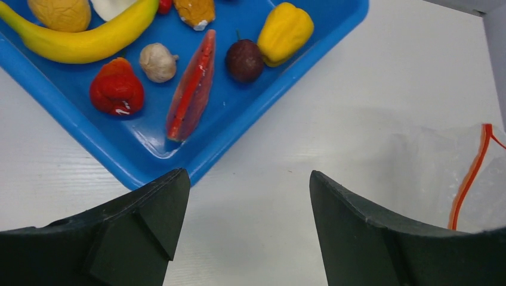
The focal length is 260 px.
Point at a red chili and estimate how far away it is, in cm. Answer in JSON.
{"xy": [116, 89], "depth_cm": 28.4}
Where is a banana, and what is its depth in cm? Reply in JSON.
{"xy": [85, 47], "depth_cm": 29.8}
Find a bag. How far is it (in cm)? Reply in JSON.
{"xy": [449, 161], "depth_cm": 53.8}
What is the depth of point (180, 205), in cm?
13.6
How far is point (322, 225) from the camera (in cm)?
11.9
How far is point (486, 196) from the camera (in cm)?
56.0
